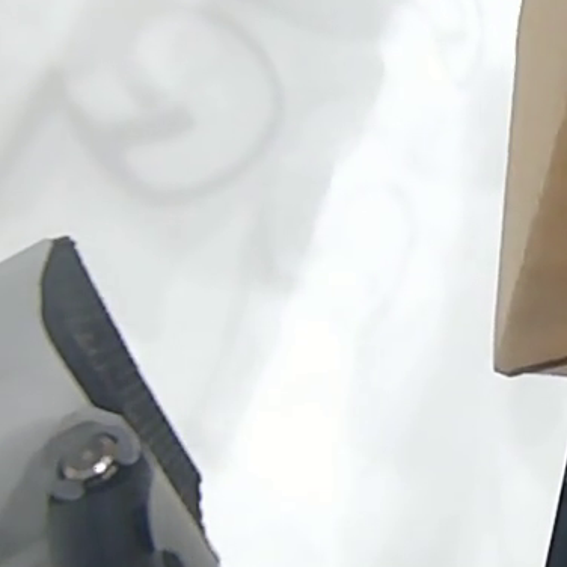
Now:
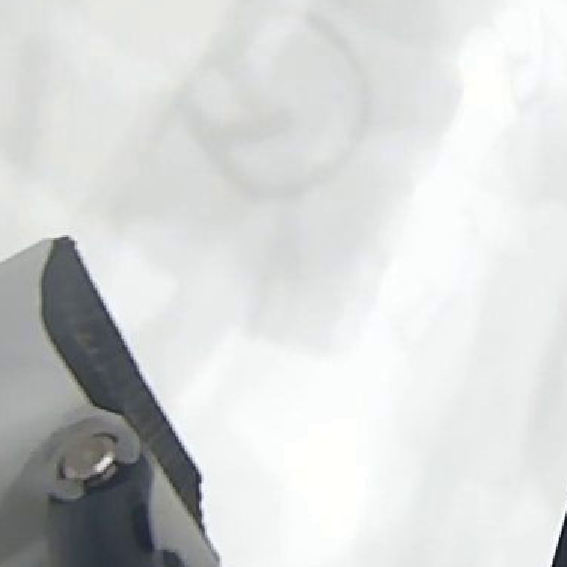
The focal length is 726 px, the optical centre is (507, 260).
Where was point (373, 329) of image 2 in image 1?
[313, 321]
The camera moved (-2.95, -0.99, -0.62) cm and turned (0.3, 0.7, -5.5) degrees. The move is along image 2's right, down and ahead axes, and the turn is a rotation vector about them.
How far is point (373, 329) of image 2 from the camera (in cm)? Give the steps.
Match in image 1: (313, 321)
Lens distortion: small
Without the rotation = (313, 321) rotated by (-0.3, -0.7, 5.5) degrees = (298, 306)
Parallax in x = 298 - 373 = -75 px
Pixels from centre = 298 - 507 = -209 px
Depth = (focal length * move right - pixels from centre * move ahead) / parallax = (726 * (-2.95) - (-209) * (-0.62)) / (-75) = (-2141.7 - 129.58) / (-75) = -2271.28 / (-75) = 30.3 cm
